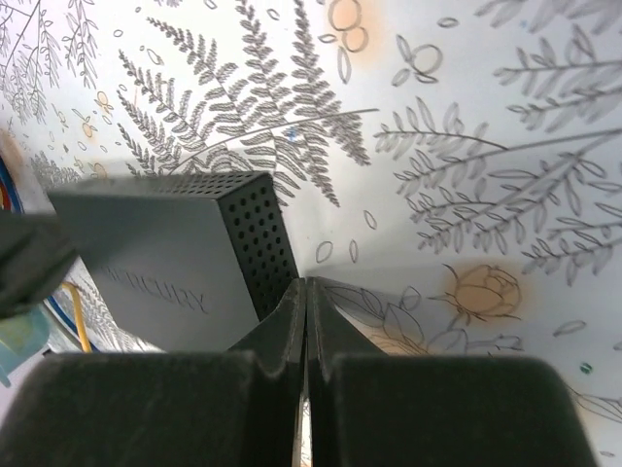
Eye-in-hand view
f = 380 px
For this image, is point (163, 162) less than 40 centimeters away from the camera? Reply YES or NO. YES
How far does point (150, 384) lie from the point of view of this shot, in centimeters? 3.3 centimeters
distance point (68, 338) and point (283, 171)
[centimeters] 54.1 centimeters
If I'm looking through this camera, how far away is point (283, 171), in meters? 0.133 meters
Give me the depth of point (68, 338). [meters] 0.529 meters
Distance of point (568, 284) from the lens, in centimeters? 9.3 centimeters
